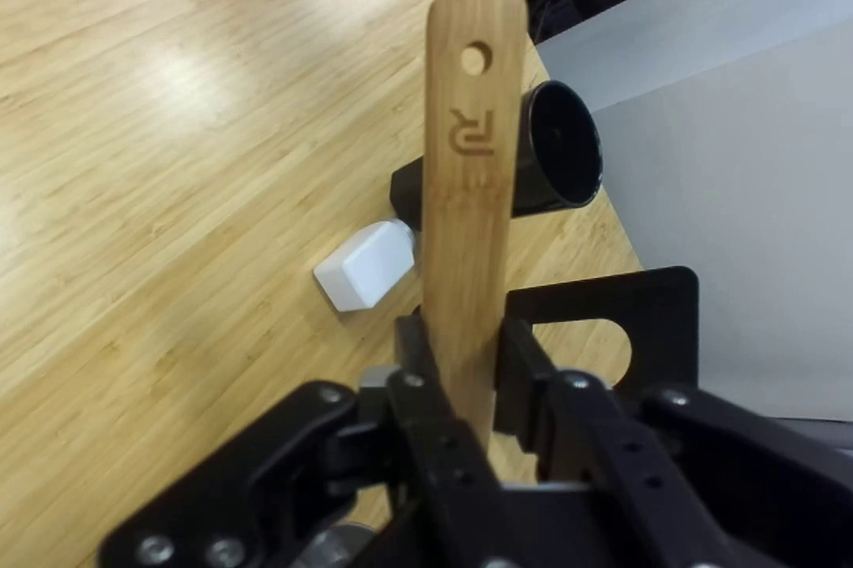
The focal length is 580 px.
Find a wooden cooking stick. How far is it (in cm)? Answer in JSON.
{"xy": [475, 26], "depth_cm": 13.9}
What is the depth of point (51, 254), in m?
0.28
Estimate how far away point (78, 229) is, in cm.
29.2
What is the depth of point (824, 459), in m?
0.10
